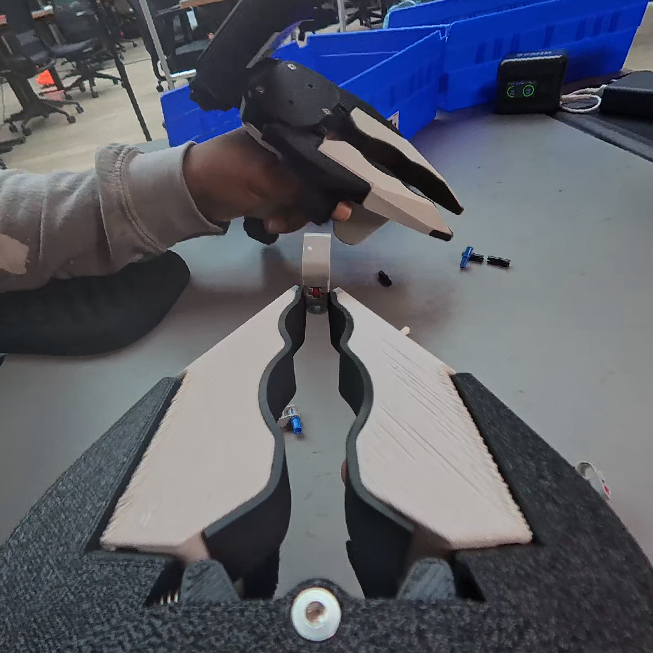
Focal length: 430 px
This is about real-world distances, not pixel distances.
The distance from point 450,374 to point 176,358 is 24 cm.
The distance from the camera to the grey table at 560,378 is 24 cm.
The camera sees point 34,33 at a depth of 369 cm.
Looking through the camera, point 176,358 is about 30 cm away.
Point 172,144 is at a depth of 50 cm.
